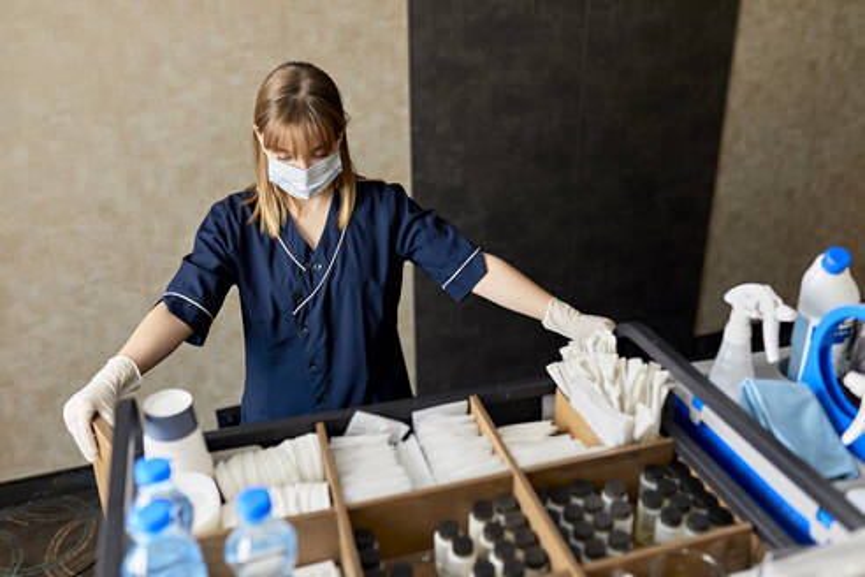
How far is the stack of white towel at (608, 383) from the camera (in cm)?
124.0
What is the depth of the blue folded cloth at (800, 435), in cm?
129.5
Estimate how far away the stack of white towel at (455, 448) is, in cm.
121.1
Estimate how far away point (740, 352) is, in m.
1.436
